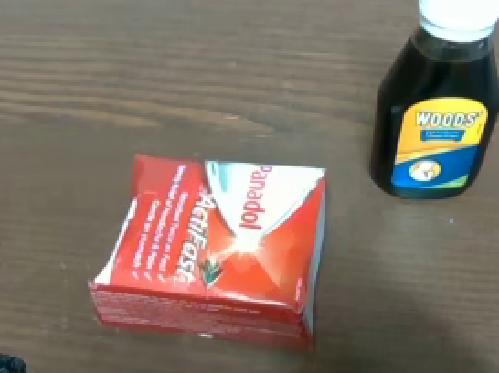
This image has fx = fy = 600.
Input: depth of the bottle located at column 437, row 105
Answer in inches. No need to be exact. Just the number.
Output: 10
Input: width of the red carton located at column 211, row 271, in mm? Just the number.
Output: 78
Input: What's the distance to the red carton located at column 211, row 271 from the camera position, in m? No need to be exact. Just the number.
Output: 0.22
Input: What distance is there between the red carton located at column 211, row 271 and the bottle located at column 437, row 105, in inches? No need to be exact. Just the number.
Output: 4
